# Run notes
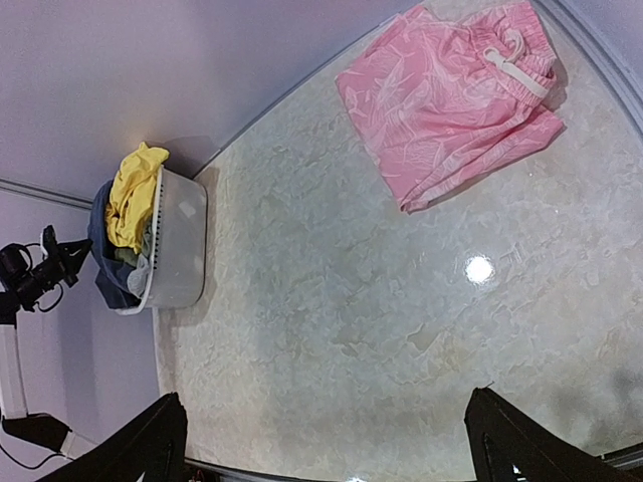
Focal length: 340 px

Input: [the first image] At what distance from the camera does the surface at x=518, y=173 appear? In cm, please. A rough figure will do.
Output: 35 centimetres.
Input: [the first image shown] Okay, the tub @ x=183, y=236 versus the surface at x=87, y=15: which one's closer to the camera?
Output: The surface at x=87, y=15.
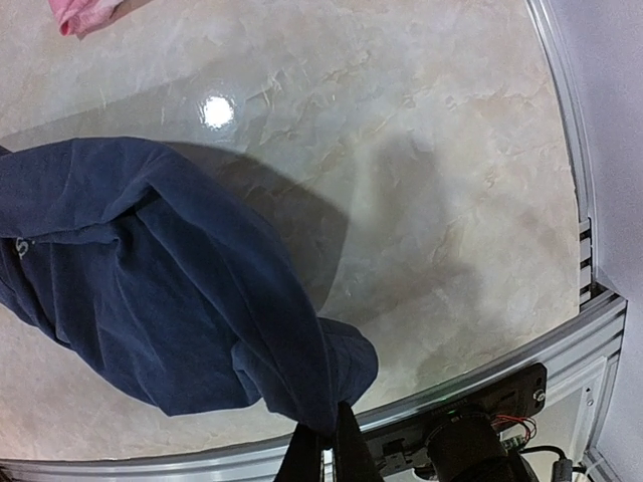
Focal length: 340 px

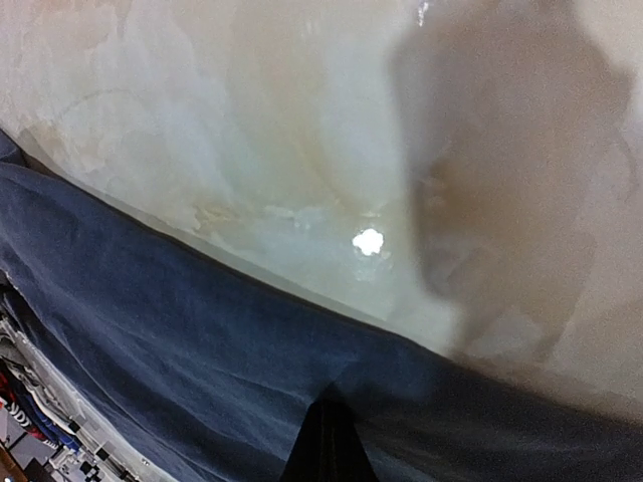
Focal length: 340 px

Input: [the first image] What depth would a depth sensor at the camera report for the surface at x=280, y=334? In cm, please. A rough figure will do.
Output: 55 centimetres.
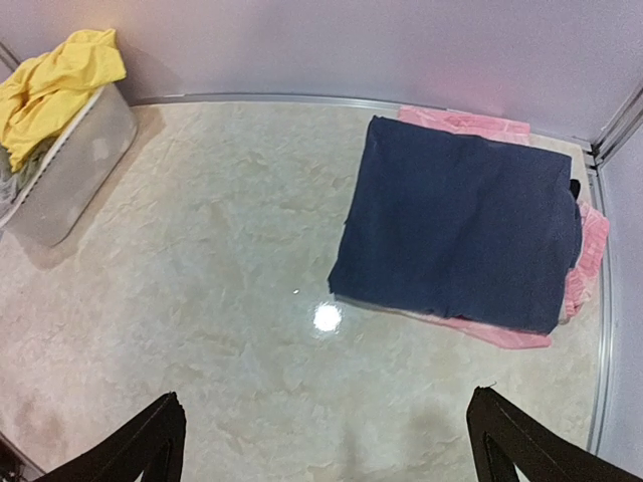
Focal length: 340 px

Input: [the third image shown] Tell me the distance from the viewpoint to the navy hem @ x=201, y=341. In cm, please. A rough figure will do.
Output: 10 centimetres.
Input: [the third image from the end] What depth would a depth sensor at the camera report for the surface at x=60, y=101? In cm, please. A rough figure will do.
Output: 18 centimetres.
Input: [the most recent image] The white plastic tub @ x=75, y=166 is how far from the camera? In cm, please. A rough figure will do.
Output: 43 centimetres.
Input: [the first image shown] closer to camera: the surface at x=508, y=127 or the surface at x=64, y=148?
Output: The surface at x=508, y=127.
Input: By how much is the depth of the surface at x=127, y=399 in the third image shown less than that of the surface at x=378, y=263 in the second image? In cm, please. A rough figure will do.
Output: 8 centimetres.
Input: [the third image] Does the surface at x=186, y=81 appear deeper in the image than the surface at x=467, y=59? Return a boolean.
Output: True
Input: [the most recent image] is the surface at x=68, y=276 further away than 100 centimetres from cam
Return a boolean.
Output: False
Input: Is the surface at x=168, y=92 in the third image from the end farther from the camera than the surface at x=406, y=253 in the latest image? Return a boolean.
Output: False
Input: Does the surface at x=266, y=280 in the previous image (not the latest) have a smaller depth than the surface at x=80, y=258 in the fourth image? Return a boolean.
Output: True
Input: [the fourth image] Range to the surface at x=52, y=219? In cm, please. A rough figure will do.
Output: 44 centimetres.
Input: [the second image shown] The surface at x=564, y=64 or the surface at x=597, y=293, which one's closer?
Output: The surface at x=564, y=64.
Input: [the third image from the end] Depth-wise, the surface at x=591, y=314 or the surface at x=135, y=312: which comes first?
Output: The surface at x=135, y=312.
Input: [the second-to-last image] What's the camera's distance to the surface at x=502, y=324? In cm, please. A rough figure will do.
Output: 6 centimetres.
